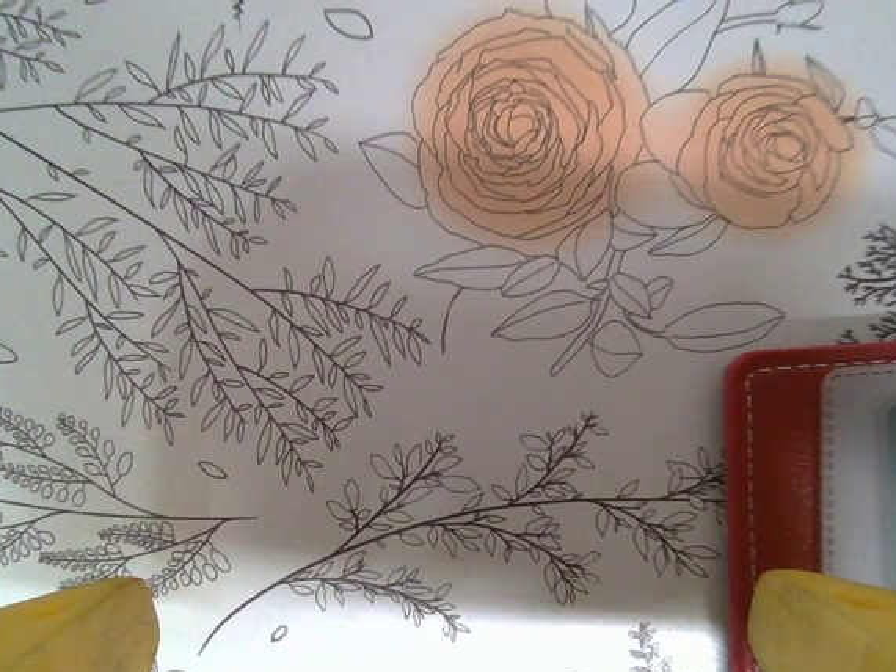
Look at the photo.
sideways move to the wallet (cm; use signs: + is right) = +6.2
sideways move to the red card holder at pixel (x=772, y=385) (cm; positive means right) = +5.2
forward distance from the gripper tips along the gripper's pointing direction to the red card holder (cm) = 2.0
